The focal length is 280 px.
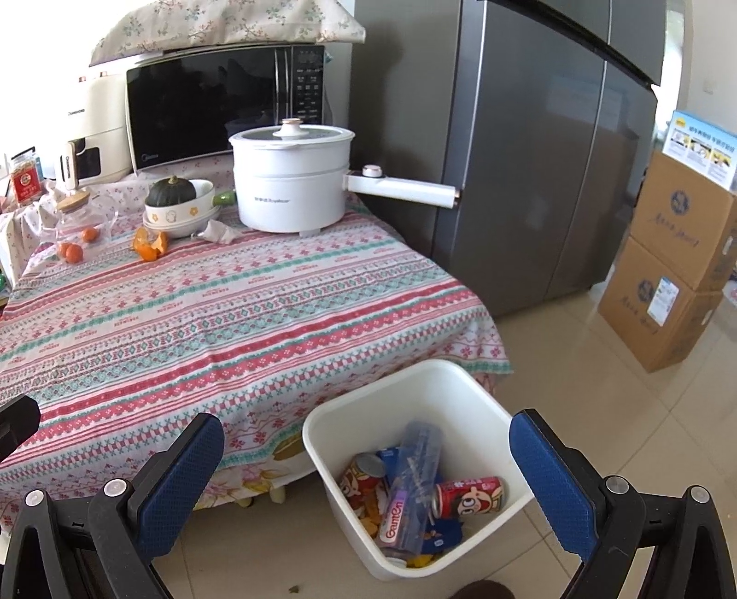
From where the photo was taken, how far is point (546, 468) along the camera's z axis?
74 mm

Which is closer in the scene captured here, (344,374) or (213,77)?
(344,374)

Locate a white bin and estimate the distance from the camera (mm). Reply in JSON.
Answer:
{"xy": [414, 382], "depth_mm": 410}

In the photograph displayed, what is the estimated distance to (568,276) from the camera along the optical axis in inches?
38.77

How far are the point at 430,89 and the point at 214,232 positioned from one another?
53.3 centimetres

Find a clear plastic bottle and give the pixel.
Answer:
[409,488]

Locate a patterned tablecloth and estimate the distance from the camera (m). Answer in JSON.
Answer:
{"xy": [207, 314], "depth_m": 0.401}

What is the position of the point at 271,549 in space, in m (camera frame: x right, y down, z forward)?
(-0.160, 0.401, 0.400)

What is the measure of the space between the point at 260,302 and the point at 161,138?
1.627 ft

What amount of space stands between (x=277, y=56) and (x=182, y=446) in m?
0.77

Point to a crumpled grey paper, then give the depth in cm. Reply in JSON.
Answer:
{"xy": [219, 231], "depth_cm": 52.7}

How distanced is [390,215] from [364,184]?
242 millimetres

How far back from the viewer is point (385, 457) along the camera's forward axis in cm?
45.4

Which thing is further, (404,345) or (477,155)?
(477,155)

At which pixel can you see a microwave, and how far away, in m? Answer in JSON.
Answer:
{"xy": [221, 106], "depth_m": 0.556}

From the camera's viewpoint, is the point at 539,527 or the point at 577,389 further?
the point at 577,389

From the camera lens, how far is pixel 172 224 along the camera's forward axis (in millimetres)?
516

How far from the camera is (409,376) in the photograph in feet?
1.28

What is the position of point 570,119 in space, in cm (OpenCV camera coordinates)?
(51.8, -48.1, 59.3)

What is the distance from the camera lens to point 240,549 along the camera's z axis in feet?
1.27

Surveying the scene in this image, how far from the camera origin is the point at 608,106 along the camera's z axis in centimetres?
61.6

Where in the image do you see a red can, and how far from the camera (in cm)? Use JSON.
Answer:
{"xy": [469, 497], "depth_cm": 35.3}

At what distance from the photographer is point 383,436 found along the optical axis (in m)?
0.45
